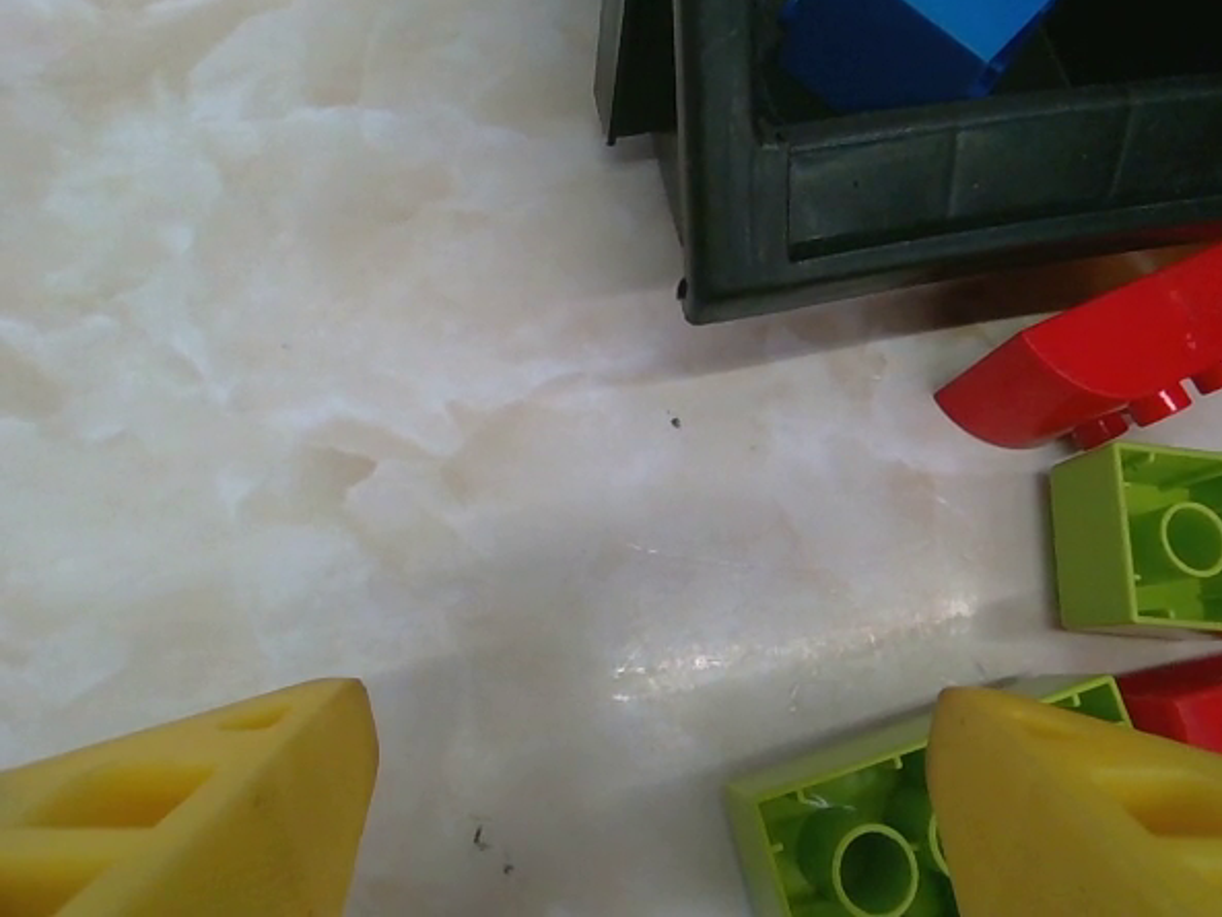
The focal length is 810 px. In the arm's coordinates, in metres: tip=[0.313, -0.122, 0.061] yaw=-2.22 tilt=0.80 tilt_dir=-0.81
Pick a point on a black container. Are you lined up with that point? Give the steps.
Black container: pixel (990, 176)
Where the gripper would land if lowered straight down: (603, 719)
Error right in the image ≈ 0.053 m
Error up in the image ≈ 0.082 m
Image right, in the arm's axes = (cos(yaw), sin(yaw)) = (cos(-2.22), sin(-2.22)) = (-0.605, -0.797)
Image up, in the arm's axes = (-sin(yaw), cos(yaw)) = (0.797, -0.605)
Move = error right × image right + error up × image up = 0.053 × (-0.605, -0.797) + 0.082 × (0.797, -0.605) = (0.033, -0.092) m
New position = tip + move = (0.313, -0.122) + (0.033, -0.092) = (0.346, -0.214) m
Length of the move = √(0.033² + (-0.092)²) = 0.098 m
Lined up (within 0.02 m)? 0.098 ≥ 0.02, so no
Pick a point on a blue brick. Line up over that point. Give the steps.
Blue brick: pixel (907, 13)
Where the gripper would land if lowered straight down: (603, 719)
Error right in the image ≈ 0.047 m
Error up in the image ≈ 0.121 m
Image right, in the arm's axes = (cos(yaw), sin(yaw)) = (cos(-2.22), sin(-2.22)) = (-0.605, -0.797)
Image up, in the arm's axes = (-sin(yaw), cos(yaw)) = (0.797, -0.605)
Move = error right × image right + error up × image up = 0.047 × (-0.605, -0.797) + 0.121 × (0.797, -0.605) = (0.068, -0.111) m
New position = tip + move = (0.313, -0.122) + (0.068, -0.111) = (0.381, -0.233) m
Length of the move = √(0.068² + (-0.111)²) = 0.130 m
Lined up already (within 0.02 m)? 0.130 ≥ 0.02, so no
